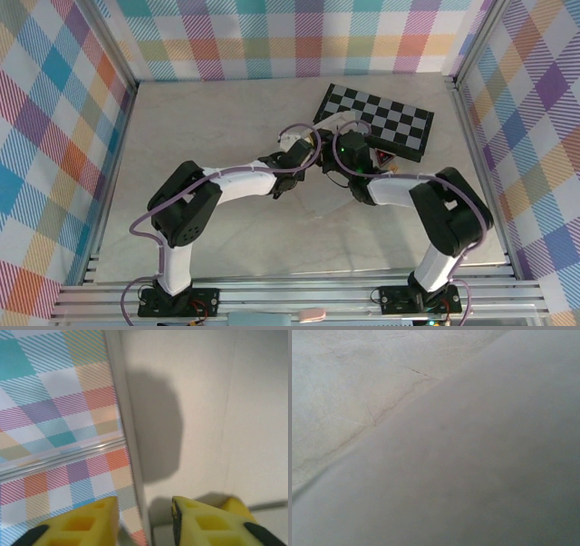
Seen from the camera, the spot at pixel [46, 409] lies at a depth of 52.2 centimetres.
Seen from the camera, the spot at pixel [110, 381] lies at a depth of 51.4 centimetres.
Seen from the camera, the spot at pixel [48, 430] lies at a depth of 60.8 centimetres.
